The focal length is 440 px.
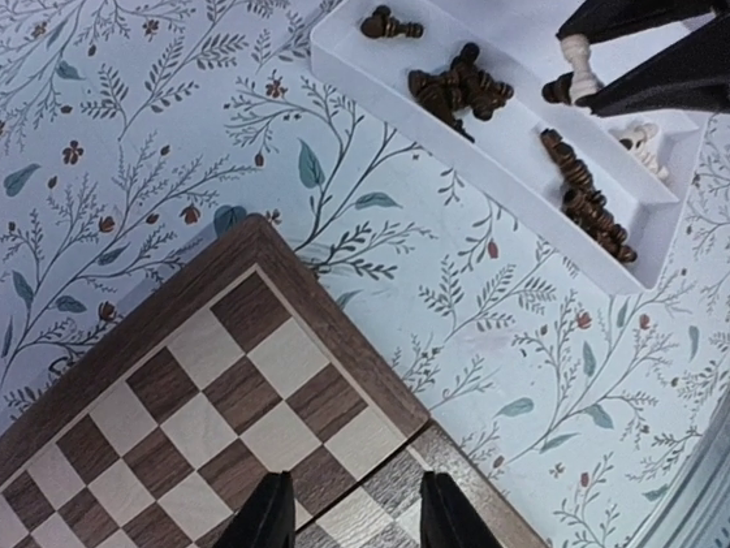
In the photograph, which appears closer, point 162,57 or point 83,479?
point 83,479

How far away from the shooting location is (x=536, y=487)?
0.812 feet

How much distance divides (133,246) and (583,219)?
283 mm

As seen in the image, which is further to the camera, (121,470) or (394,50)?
(394,50)

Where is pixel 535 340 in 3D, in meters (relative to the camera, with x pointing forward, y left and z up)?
(0.261, -0.106, -0.041)

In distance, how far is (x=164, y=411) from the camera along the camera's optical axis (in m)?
0.204

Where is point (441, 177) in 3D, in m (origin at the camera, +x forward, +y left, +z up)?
(0.269, -0.048, 0.060)

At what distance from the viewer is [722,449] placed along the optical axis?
10.63 inches

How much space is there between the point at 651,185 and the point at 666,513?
0.251m

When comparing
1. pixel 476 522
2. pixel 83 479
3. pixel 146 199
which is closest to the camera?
pixel 476 522

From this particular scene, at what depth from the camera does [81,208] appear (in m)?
0.237

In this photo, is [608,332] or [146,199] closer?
[146,199]

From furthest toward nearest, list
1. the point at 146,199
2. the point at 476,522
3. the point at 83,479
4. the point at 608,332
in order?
1. the point at 608,332
2. the point at 146,199
3. the point at 83,479
4. the point at 476,522

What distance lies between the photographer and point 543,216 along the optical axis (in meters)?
0.249

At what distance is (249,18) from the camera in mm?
270

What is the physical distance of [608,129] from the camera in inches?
11.45

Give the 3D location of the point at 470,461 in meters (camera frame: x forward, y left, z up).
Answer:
(0.221, -0.057, -0.101)

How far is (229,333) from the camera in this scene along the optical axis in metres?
0.215

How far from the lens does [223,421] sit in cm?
20.8

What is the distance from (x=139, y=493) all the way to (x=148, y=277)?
0.122 meters

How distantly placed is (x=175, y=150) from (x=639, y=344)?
1.106ft

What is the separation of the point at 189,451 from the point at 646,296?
31.2 cm

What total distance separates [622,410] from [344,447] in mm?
195
